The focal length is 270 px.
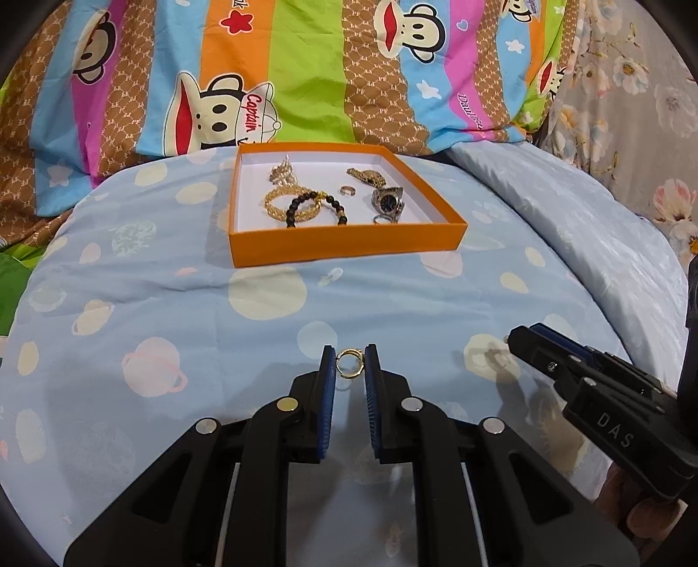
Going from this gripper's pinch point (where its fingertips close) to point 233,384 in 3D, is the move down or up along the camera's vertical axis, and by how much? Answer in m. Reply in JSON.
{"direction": "down", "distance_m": 0.022}

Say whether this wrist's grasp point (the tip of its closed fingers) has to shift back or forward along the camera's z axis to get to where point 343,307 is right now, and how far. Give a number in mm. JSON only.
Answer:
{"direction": "forward", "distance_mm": 51}

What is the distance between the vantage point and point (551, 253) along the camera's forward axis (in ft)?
0.970

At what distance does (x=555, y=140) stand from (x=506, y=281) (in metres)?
1.085

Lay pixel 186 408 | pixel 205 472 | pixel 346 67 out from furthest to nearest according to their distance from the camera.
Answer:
1. pixel 346 67
2. pixel 186 408
3. pixel 205 472

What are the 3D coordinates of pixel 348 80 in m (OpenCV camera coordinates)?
(0.000, -0.385, 0.407)

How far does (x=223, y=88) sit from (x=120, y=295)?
1.306ft

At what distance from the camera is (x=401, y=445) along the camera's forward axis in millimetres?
64

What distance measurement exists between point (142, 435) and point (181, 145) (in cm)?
44.7

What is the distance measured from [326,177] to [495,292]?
23.2 cm

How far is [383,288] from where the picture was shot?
198 millimetres

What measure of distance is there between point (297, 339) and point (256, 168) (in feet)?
0.814

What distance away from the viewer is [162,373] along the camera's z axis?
126 mm

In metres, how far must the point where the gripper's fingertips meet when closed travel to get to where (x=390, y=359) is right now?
0.041

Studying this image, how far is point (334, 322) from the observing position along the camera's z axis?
173mm

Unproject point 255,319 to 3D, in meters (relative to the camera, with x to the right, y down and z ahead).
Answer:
(-0.060, 0.023, 0.164)

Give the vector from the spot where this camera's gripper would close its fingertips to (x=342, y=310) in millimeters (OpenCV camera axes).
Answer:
(-4, -16, 49)

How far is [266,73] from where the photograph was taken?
0.360 meters

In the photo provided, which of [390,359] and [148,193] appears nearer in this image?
[390,359]

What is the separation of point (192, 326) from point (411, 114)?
52.5cm

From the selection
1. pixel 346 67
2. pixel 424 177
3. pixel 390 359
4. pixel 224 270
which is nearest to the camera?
pixel 390 359

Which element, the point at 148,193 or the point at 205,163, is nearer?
the point at 148,193

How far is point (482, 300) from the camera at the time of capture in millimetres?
208

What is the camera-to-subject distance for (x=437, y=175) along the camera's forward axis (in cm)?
39.2

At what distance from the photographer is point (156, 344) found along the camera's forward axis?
13.7 cm

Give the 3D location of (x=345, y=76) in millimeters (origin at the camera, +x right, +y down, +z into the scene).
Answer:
(-7, -394, 403)

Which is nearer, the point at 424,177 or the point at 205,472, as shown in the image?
the point at 205,472
